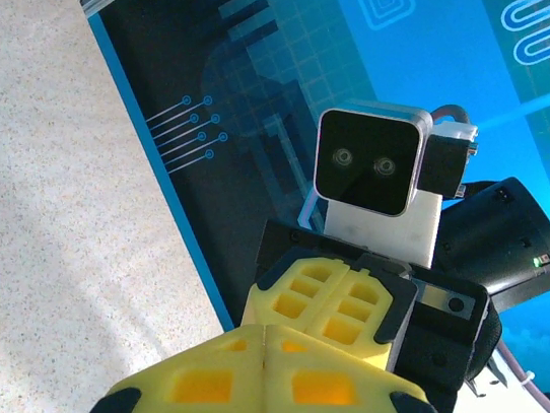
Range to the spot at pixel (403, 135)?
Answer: 15.3 cm.
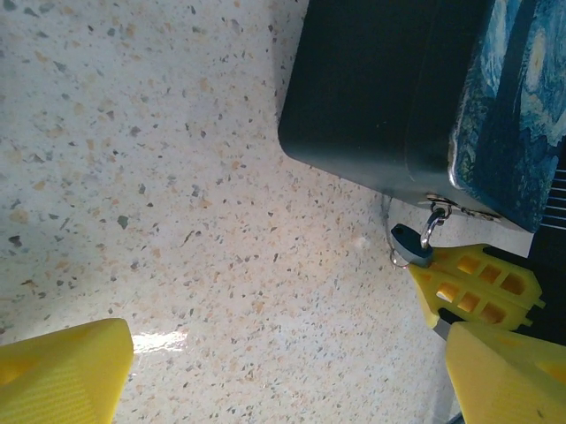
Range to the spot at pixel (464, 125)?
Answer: 9.6 cm.
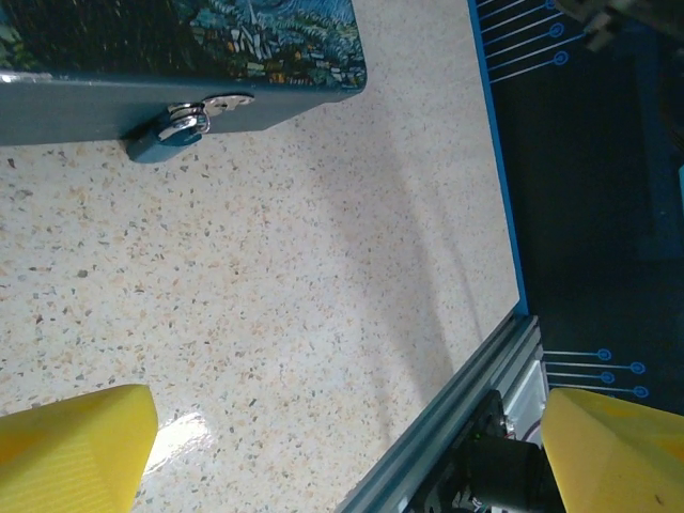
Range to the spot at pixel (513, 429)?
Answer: 53.0 cm.
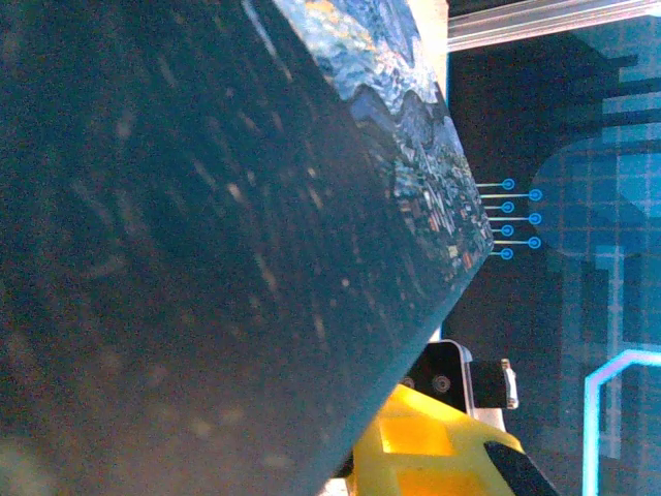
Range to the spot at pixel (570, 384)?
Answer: 58.6 cm.
